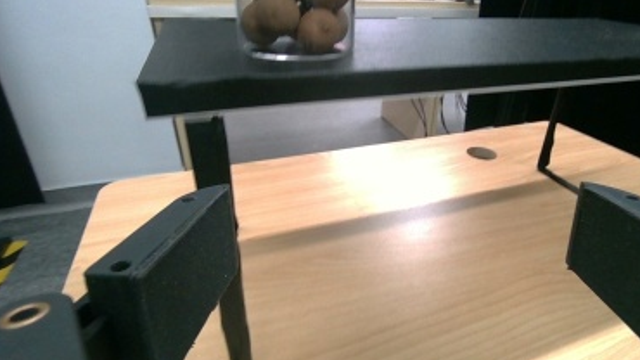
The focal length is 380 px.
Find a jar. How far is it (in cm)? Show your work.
Pixel: (293, 0)
Opposite edges: (237, 14), (353, 14)
Size in the image = 353 - 237 = 116 px
True size ≈ 6.0 cm
Depth = focal length × true size / size in the image = 380 × 6.0 / 116 = 19.7 cm
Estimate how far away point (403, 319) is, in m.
0.311
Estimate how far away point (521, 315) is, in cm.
31.8
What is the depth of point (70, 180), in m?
1.470
